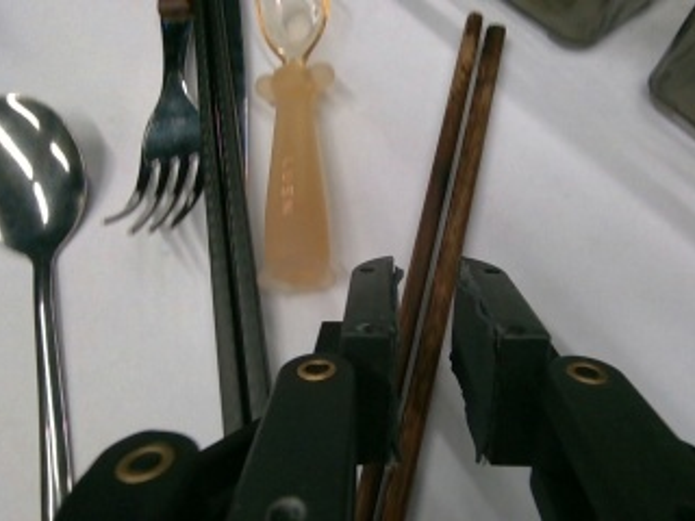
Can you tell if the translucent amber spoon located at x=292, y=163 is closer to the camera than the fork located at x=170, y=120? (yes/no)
yes
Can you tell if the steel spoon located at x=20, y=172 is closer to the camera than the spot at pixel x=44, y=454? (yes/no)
no
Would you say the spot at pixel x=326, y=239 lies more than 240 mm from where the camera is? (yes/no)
no
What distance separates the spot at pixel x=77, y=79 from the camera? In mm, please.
~183 mm
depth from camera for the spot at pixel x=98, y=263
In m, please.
~0.148 m
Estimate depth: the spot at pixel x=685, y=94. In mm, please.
~140 mm
